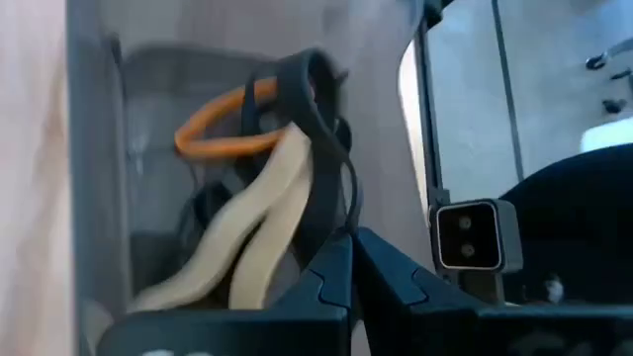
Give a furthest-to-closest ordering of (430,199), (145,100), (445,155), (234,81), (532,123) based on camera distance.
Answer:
(532,123) → (445,155) → (430,199) → (234,81) → (145,100)

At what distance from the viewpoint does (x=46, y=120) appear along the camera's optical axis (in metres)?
0.137

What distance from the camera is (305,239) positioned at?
162 millimetres

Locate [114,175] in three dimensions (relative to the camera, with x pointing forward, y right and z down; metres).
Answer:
(0.145, -0.093, -0.003)

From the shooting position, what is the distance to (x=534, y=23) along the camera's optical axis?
235.9 centimetres

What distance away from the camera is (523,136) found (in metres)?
1.930

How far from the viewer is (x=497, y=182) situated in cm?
169.8

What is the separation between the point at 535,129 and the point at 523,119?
0.132m

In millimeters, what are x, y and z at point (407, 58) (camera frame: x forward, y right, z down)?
(266, 74, -102)

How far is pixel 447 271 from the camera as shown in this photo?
21.8 centimetres

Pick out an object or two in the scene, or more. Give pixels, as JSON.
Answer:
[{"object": "stretch", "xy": [331, 222]}, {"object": "tan band", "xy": [259, 232]}, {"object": "black band", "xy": [309, 94]}, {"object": "orange band", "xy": [223, 129]}]

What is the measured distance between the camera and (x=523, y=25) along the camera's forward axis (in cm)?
226.1

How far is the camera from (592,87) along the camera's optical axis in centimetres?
261.0

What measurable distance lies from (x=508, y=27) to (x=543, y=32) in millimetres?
495

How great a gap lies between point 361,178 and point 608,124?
126.97 inches

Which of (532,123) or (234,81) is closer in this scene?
(234,81)

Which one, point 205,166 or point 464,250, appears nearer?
point 205,166

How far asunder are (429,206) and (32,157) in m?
0.231
